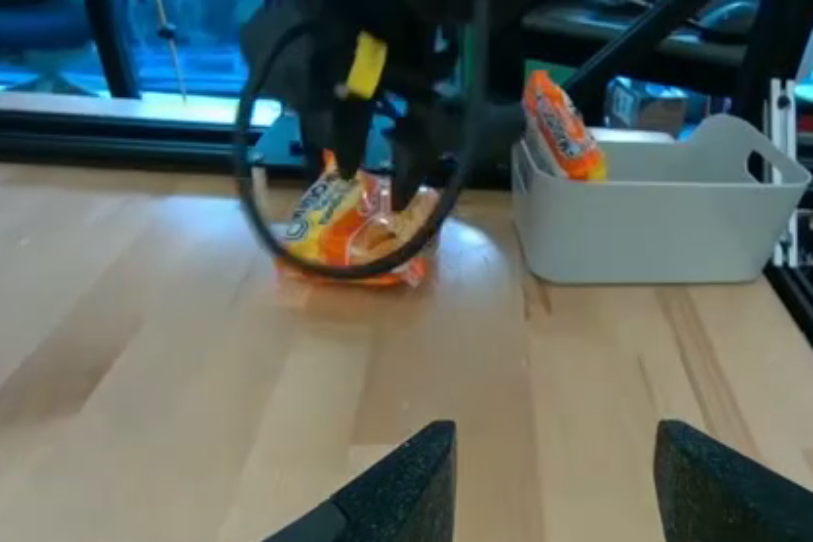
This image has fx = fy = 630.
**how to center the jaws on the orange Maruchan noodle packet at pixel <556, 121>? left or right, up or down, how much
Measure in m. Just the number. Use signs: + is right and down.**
(0.029, -0.045)

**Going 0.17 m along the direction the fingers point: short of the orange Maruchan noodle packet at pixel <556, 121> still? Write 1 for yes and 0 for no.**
1

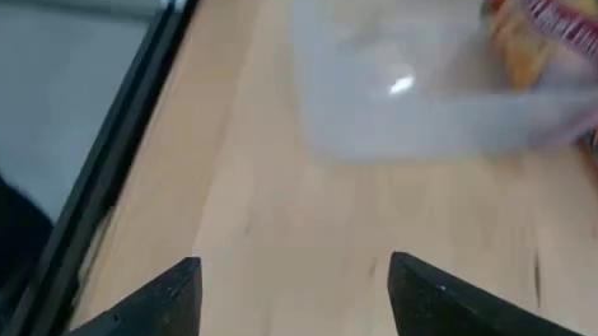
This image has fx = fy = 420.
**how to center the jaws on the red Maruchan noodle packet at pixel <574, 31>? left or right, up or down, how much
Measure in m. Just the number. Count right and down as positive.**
(0.159, -0.068)

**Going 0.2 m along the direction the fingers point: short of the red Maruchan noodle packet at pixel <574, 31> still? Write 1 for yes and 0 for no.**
0

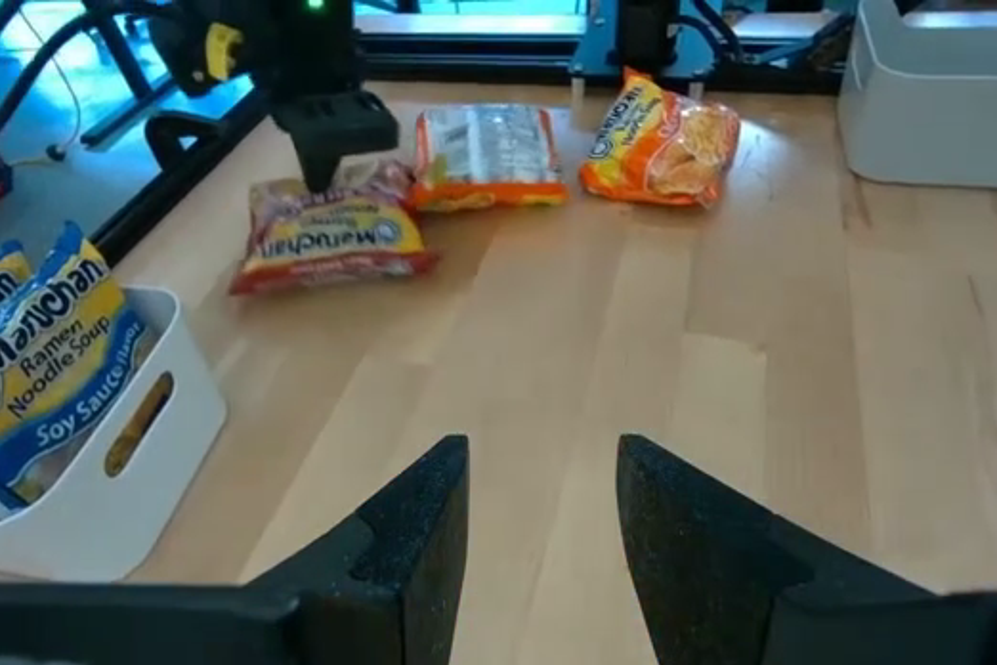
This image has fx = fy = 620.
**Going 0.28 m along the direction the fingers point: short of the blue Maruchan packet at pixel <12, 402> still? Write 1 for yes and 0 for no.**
0

